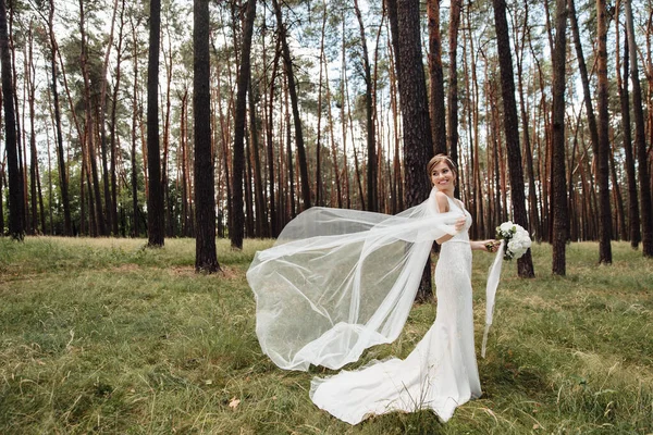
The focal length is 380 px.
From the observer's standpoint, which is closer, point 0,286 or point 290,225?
point 290,225

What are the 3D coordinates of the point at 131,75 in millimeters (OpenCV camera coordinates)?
(-12111, -8805, 23422)

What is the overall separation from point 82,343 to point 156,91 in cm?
955

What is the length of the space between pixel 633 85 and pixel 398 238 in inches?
580

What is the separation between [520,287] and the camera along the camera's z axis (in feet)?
26.7

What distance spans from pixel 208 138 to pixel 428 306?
19.8ft

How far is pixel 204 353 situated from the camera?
13.5 feet

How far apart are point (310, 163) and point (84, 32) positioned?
23.9 meters

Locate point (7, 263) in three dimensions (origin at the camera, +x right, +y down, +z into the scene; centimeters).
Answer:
(-723, 105, 855)

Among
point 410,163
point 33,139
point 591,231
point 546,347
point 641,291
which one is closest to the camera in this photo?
point 546,347

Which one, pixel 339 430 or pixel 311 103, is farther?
pixel 311 103

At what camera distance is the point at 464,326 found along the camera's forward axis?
347 cm

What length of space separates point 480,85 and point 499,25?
17096mm

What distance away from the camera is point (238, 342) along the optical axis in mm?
4258

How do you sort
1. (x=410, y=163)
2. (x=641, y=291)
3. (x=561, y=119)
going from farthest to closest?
(x=561, y=119) > (x=641, y=291) > (x=410, y=163)

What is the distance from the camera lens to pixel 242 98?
11953 mm

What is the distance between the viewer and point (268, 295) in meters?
4.13

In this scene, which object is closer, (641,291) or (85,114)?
(641,291)

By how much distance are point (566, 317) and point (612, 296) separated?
91.8 inches

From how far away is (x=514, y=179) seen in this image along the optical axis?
9.16m

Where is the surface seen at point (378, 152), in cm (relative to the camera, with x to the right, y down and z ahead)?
(382, -479, 2794)

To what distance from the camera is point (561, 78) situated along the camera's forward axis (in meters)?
9.74

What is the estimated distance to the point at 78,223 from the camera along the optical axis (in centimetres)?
3344
